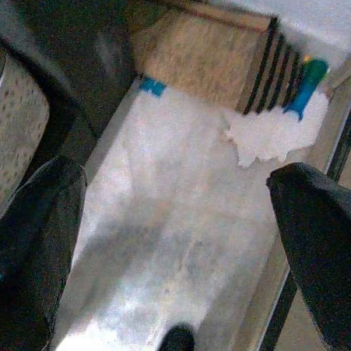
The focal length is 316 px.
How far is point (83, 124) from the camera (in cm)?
63.5
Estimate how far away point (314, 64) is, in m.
0.762
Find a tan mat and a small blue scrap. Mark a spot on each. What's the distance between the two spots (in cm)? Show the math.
Tan mat: pixel (203, 54), depth ≈ 72.3 cm
Small blue scrap: pixel (151, 85), depth ≈ 78.2 cm
Offset across the image ≈ 13.2 cm
Depth offset = 78.2 - 72.3 = 5.9 cm
Total distance = √(offset across the image² + depth offset²) = √(13.2² + 5.9²) = 14.5 cm
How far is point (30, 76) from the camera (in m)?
0.465
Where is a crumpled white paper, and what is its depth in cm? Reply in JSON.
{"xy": [271, 128], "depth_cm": 74.7}
